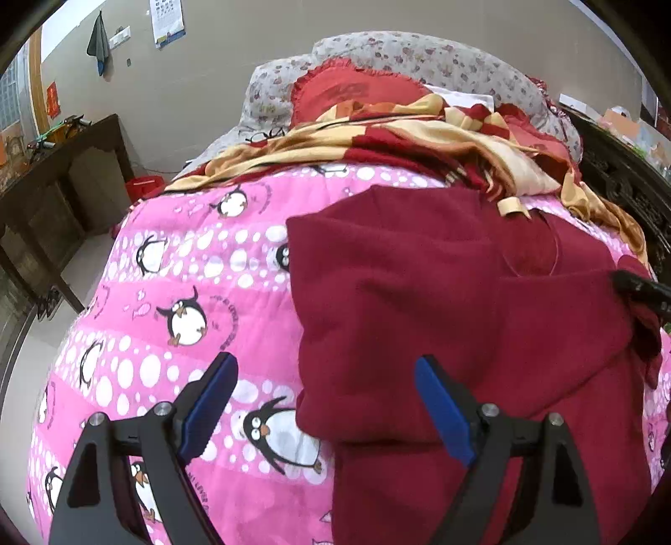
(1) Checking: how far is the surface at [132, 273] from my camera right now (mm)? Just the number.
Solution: 245
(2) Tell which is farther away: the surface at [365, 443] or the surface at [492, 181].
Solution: surface at [492, 181]
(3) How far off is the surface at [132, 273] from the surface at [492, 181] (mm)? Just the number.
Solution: 428
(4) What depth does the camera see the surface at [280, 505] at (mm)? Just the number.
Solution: 112
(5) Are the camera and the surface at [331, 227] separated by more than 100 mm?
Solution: Yes.
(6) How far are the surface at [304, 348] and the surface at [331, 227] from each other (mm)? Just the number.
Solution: 81
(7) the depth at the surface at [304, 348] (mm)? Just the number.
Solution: 154
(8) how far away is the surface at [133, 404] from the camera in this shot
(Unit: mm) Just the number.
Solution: 134
